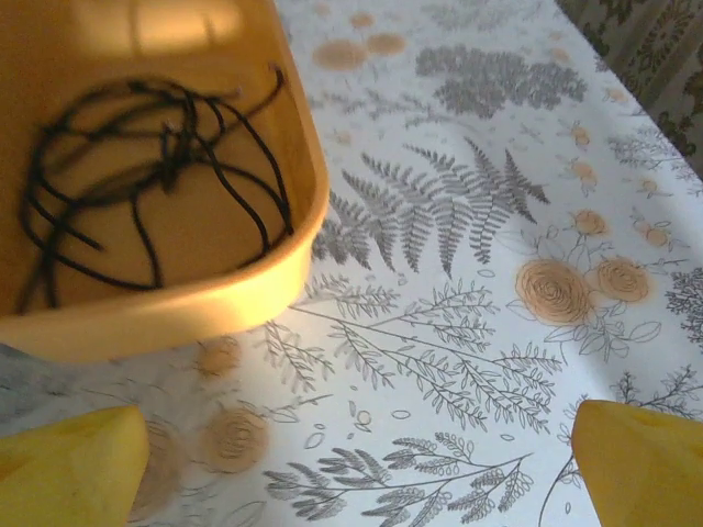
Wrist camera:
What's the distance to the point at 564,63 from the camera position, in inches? It's roughly 13.4 inches from the lens.
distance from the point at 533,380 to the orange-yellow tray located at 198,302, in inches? ~6.1 inches
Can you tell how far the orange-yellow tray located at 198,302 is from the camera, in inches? Roughly 6.1 inches from the viewpoint.
